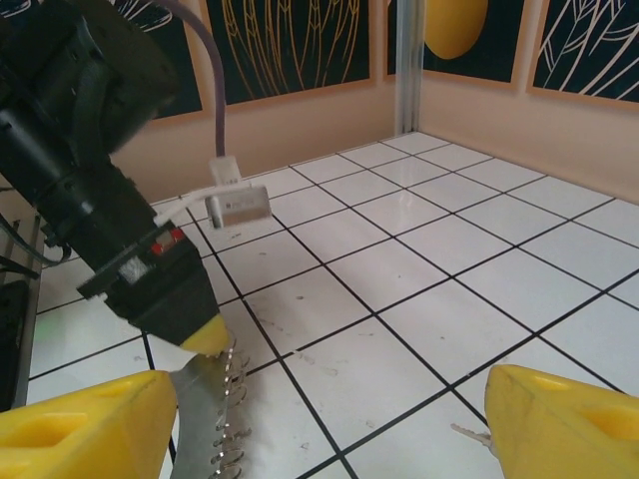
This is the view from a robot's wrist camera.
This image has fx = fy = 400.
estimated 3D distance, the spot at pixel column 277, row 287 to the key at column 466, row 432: 229 mm.
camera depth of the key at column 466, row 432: 270 mm.
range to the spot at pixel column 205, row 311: 269 mm.
